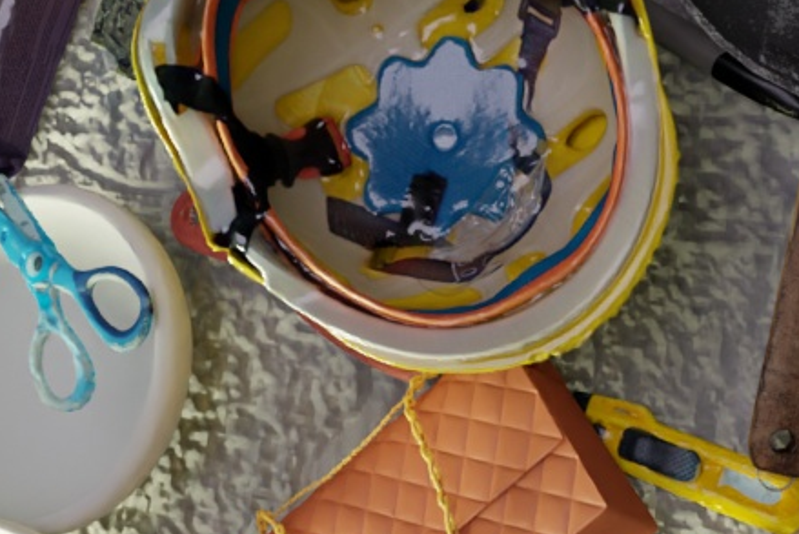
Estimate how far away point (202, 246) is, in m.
0.796
